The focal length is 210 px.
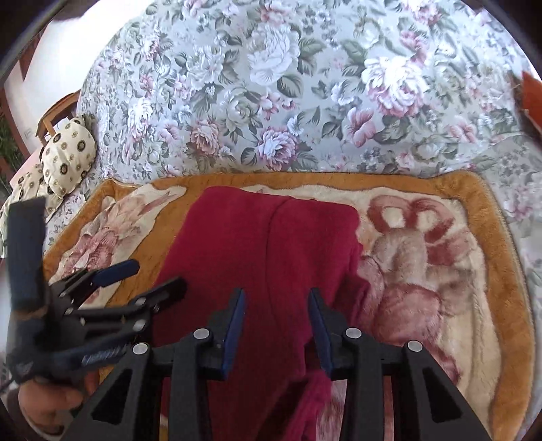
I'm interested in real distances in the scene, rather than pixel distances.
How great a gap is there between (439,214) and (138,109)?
0.693 m

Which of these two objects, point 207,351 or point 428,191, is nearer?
point 207,351

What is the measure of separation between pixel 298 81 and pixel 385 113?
6.28 inches

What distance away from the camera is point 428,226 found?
222 mm

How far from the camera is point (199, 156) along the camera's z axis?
41.8cm

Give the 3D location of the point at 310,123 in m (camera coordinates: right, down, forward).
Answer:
(0.067, -0.197, 0.320)

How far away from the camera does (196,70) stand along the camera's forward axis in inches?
12.51

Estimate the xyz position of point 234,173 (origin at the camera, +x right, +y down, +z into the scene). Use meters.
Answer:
(-0.079, -0.133, 0.417)

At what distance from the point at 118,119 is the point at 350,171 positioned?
0.656 meters

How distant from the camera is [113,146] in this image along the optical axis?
1.568ft

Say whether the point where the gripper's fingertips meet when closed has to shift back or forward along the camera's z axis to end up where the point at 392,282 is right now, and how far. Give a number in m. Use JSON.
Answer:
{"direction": "forward", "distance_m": 0.062}

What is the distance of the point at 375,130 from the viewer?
0.945 ft

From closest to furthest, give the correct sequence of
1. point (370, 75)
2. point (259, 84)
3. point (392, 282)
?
point (392, 282), point (370, 75), point (259, 84)

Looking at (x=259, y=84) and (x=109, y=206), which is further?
(x=109, y=206)

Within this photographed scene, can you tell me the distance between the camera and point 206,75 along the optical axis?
0.321 meters

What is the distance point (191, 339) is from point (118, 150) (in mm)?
684

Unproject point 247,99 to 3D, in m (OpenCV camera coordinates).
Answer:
(-0.046, -0.257, 0.327)

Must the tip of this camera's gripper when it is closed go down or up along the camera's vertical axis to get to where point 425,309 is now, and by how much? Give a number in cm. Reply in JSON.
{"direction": "down", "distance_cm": 3.6}

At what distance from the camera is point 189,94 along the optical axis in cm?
34.9

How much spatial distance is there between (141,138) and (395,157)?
0.598 metres

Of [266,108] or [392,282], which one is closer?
[392,282]

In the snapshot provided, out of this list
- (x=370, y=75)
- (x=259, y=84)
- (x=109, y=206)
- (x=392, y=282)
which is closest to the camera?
(x=392, y=282)

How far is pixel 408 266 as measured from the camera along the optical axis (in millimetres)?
197

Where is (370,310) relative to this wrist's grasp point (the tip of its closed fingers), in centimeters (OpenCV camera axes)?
(9.4, 3.4, 5.0)

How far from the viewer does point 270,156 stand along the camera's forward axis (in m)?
0.375

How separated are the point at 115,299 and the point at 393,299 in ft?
1.231

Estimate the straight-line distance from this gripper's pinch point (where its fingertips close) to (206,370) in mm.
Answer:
74
